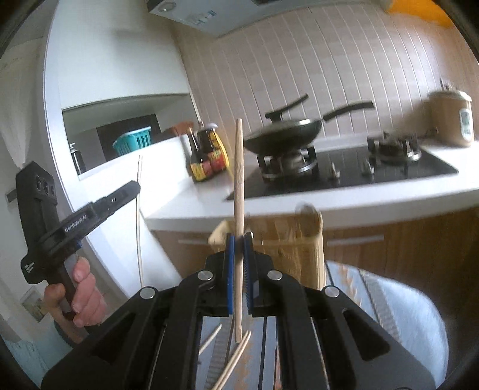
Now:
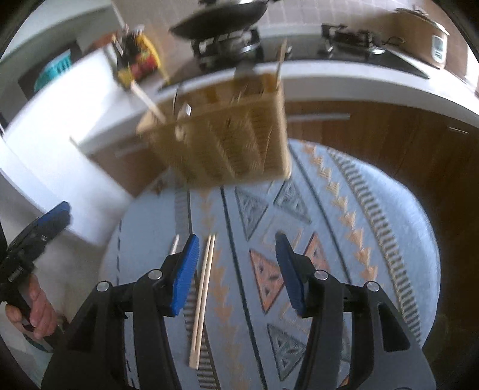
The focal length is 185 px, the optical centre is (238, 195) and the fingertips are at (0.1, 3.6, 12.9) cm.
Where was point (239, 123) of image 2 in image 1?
[288, 255]
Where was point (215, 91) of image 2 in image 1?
[273, 221]
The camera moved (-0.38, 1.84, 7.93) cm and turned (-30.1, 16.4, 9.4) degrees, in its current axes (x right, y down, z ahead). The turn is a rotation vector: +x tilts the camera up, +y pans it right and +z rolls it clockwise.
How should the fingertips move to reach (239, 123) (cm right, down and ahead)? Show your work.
In image 1: (288, 255)
Lens distortion: too large to triangulate
Estimated depth ≈ 19.0 cm
Right of the camera ≈ 0.1 cm
Down from the camera ≈ -7.8 cm
Offset = (right, down, depth) − fingertips = (0.1, -7.8, 19.0) − (0.1, 3.6, 12.9) = (0.0, -11.4, 6.1) cm
Between the fingers? no
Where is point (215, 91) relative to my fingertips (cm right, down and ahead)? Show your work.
In image 1: (273, 221)
Lens distortion: too large to triangulate
Estimated depth ≈ 22.3 cm
Right of the camera ≈ -3.3 cm
Down from the camera ≈ -14.3 cm
Offset = (right, down, depth) − fingertips = (-3.3, -14.3, 22.3) − (0.1, 3.6, 12.9) = (-3.4, -17.9, 9.4) cm
Between the fingers? no
